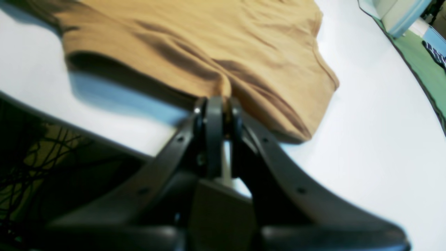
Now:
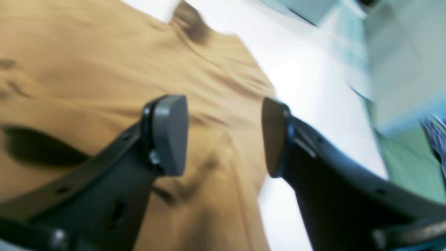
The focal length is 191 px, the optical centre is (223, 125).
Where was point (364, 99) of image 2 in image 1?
[375, 19]
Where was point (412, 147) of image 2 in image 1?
[420, 51]
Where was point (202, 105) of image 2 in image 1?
out of view
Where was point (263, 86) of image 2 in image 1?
out of view
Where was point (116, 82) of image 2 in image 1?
out of view
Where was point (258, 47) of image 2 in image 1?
out of view
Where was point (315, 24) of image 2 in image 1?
out of view
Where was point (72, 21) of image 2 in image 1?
out of view
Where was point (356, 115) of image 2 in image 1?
[370, 25]
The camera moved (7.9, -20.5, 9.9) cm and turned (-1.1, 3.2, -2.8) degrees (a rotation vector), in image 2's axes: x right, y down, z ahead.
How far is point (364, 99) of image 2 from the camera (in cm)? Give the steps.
In image 1: (375, 19)
Lens distortion: small
Corrected for the turn = (375, 19) rotated by (1.1, -3.2, 2.8) degrees = (365, 26)
Shift in y = 26 - 99 = -73 px
Pixels from centre = 26 - 125 = -99 px
Depth = (focal length · move down - pixels from centre · move ahead) / shift = (191 · (-20.5) - (-99) · 9.9) / (-73) = (-3915.5 - (-980.1)) / (-73) = -2935.4 / (-73) = 40.2 cm
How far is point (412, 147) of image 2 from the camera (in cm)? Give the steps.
In image 1: (420, 51)
Lens distortion: small
Corrected for the turn = (420, 51) rotated by (1.1, -3.2, 2.8) degrees = (404, 60)
Shift in y = 60 - 147 = -87 px
Pixels from centre = 60 - 125 = -65 px
Depth = (focal length · move down - pixels from centre · move ahead) / shift = (191 · (-20.5) - (-65) · 9.9) / (-87) = (-3915.5 - (-643.5)) / (-87) = -3272 / (-87) = 37.6 cm
